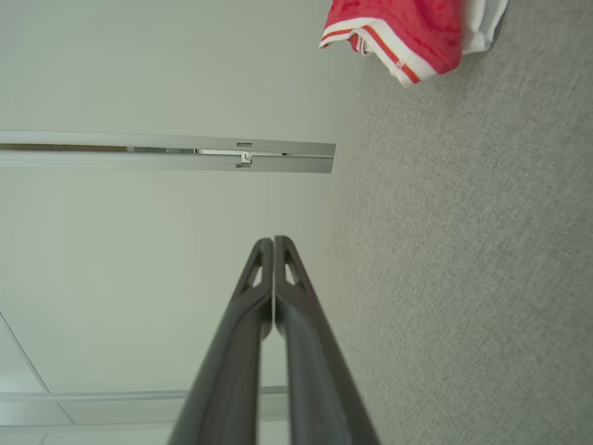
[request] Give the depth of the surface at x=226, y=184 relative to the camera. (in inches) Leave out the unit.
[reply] 29.9
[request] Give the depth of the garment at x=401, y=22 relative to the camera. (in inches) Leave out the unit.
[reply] 7.1
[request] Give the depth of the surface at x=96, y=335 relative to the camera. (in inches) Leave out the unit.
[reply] 38.1
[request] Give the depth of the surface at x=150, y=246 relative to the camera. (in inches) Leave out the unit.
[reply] 32.2
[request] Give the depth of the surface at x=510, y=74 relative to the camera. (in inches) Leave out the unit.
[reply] 6.3
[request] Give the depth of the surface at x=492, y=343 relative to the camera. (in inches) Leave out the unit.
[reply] 6.6
